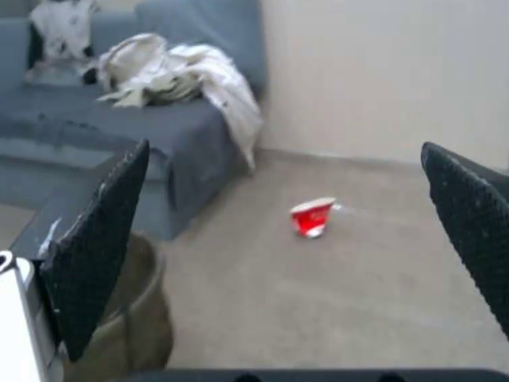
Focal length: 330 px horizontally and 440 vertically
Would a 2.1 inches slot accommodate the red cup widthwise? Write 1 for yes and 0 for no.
0
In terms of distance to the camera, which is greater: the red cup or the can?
the red cup
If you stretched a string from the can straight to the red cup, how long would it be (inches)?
27.1 inches
